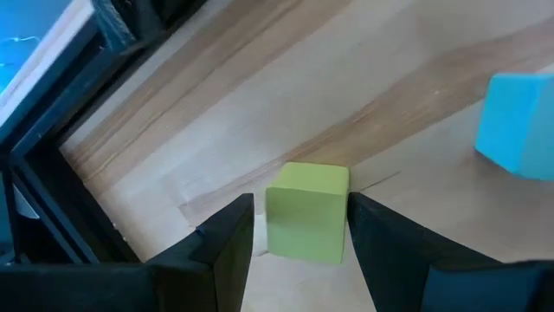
Would you say the small yellow-green cuboid block seen at (308,211) is wider than 2 centimetres? Reply YES or NO.

YES.

What distance separates the teal cuboid block seen at (518,124) from the camera?

Approx. 8.1 centimetres.

Need depth of the small yellow-green cuboid block seen at (308,211) from the camera.

Approx. 10.4 centimetres.

Calculate the distance from the small yellow-green cuboid block seen at (308,211) to the teal cuboid block seen at (518,124).

Approx. 6.9 centimetres.

